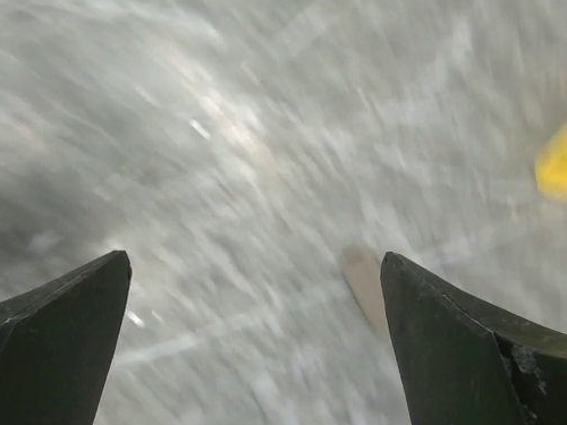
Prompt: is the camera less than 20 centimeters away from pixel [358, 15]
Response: no

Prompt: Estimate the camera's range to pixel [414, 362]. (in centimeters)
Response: The camera is 11.5 centimeters from pixel [414, 362].

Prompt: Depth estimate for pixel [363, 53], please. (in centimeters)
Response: Roughly 32.6 centimeters.

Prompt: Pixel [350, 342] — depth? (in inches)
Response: Roughly 12.1 inches from the viewpoint.

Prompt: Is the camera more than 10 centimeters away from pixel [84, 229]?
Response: yes

